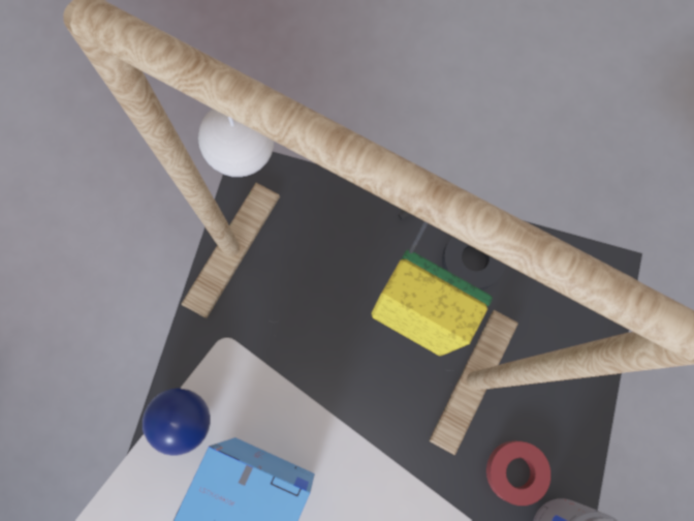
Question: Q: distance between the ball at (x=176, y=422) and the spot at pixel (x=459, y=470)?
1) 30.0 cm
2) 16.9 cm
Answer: 1

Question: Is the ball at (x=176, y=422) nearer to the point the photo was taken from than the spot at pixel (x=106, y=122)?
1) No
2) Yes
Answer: 2

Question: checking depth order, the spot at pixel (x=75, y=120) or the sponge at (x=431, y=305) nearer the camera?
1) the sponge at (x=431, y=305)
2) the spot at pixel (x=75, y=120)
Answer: 1

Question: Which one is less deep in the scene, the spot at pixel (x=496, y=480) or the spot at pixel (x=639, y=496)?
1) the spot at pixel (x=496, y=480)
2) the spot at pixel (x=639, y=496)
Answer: 1

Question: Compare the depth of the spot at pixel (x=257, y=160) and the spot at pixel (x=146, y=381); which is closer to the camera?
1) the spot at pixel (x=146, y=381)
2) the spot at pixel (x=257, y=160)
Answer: 2

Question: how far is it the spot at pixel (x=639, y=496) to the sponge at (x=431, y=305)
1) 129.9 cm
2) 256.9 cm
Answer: 1

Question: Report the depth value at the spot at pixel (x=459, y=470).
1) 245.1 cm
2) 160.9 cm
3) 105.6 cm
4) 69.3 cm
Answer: 4

